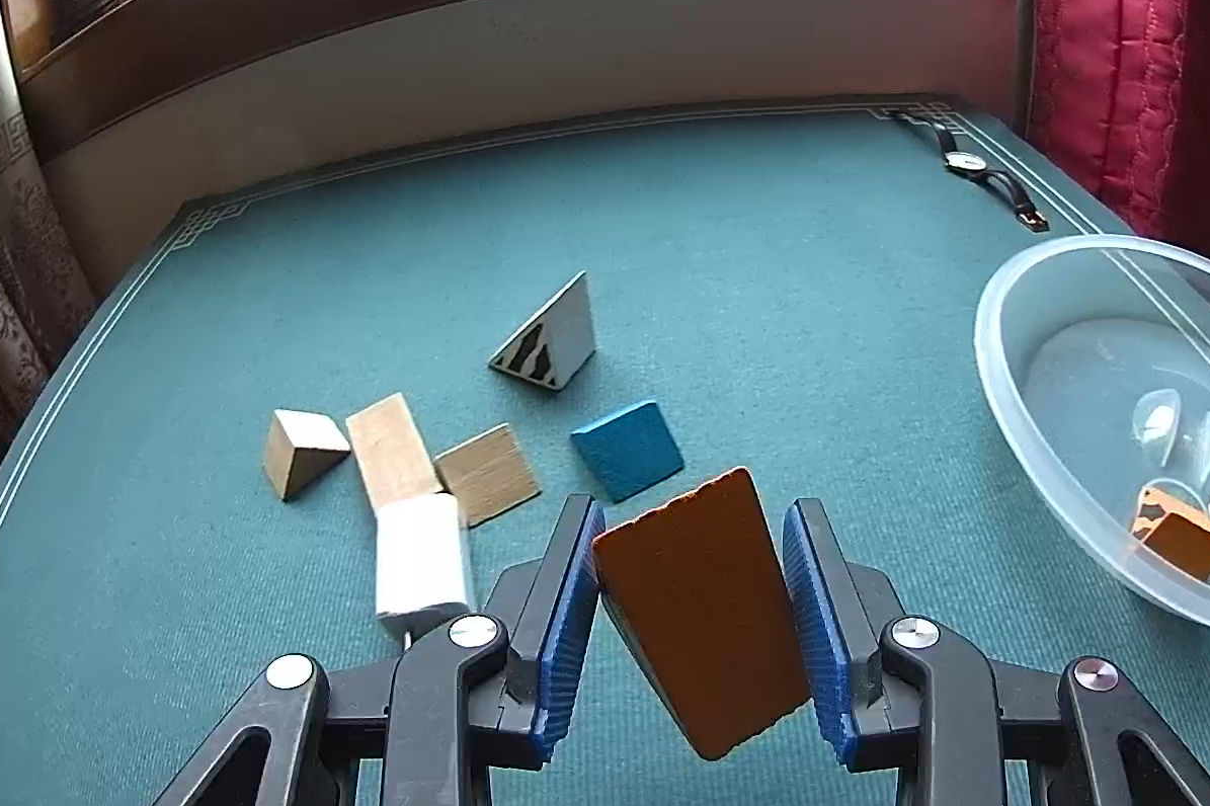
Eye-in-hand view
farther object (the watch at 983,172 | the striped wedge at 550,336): watch
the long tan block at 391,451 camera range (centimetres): 22
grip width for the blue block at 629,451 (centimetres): 3
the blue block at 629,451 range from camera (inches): 9
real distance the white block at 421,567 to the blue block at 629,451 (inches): 3
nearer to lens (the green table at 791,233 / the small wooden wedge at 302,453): small wooden wedge
